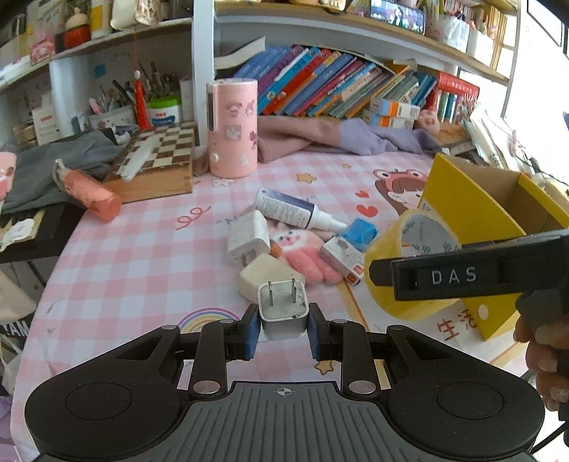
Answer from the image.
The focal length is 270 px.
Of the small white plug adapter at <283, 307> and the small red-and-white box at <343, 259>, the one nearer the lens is the small white plug adapter.
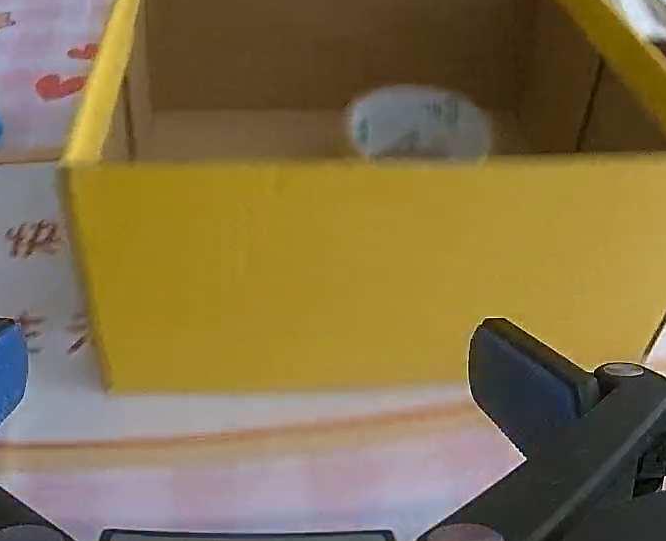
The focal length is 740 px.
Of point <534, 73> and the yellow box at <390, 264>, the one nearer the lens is the yellow box at <390, 264>.
